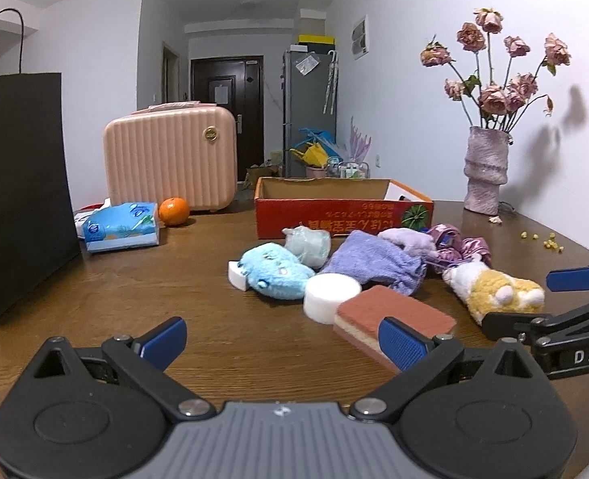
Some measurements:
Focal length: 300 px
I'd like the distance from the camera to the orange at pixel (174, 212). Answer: 22.0 in
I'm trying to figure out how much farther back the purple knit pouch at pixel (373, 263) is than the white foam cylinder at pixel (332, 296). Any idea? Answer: 2.6 in
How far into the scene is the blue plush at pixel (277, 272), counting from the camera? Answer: 12.7 in
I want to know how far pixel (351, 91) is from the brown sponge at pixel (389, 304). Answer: 104.5 in
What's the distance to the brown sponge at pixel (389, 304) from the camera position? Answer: 10.8 in
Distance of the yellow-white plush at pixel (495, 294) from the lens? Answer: 10.1 in
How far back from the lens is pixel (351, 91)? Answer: 97.9 in
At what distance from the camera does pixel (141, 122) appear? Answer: 21.6 in
